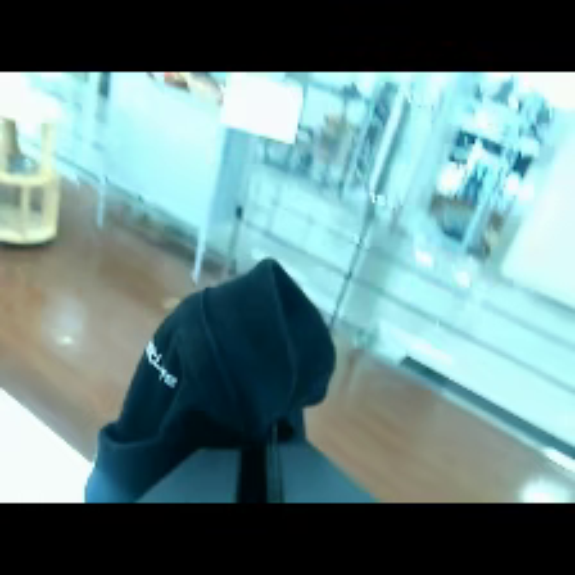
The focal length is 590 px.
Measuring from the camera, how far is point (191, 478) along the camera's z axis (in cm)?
14.2

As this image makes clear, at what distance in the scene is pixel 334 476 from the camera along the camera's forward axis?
0.145m

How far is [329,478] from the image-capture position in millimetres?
142

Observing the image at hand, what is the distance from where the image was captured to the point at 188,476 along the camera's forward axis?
14.3 cm
